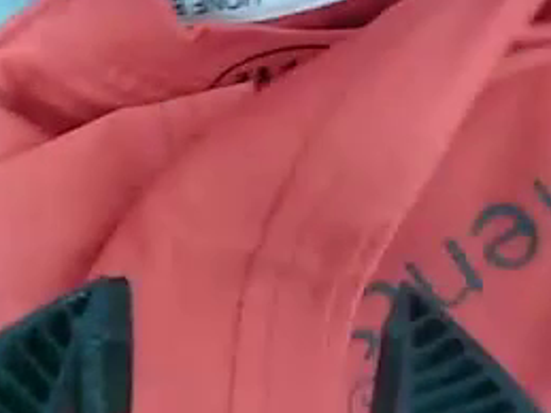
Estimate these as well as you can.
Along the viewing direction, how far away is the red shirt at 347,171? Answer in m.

0.135 m

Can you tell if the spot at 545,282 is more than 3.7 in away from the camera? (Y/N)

Y

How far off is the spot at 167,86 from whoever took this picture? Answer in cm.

17.0 cm

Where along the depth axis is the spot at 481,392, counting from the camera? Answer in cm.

11.0 cm

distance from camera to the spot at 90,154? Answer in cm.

16.6 cm

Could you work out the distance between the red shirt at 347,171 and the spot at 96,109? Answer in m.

0.059 m

